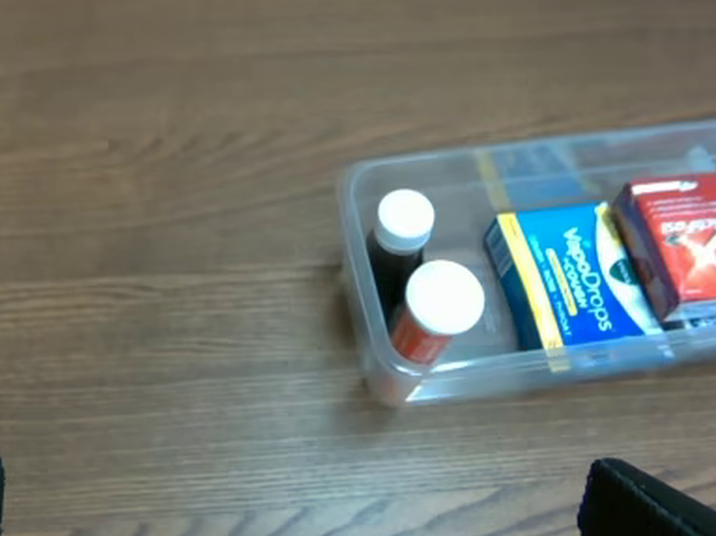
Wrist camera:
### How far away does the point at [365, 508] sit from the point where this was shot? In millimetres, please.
361 millimetres

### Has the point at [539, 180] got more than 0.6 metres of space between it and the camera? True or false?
false

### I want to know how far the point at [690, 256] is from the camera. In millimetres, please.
385 millimetres

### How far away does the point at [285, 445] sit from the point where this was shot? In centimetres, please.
37.1 centimetres

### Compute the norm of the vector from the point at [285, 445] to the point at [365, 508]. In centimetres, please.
6.0 centimetres

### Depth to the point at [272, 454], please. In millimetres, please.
367 millimetres

